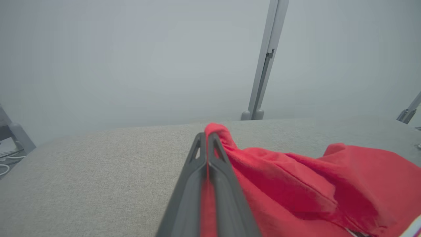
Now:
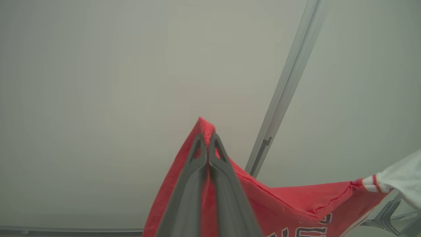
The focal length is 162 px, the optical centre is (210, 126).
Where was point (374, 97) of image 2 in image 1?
out of view
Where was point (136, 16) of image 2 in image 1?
out of view
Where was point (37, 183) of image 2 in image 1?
[112, 105]
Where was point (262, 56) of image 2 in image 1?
out of view
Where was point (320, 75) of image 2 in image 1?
out of view
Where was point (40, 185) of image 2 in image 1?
[114, 106]
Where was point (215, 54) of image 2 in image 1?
out of view
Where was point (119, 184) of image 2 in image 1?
[167, 99]
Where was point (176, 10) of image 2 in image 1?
out of view
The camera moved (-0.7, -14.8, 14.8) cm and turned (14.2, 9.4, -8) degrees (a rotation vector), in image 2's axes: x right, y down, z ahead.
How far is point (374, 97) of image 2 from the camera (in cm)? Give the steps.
Match in image 1: out of view, so can't triangulate
Estimated depth ~ 47.2 cm
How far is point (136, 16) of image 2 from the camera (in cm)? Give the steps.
Match in image 1: out of view, so can't triangulate
Estimated depth ~ 28.8 cm
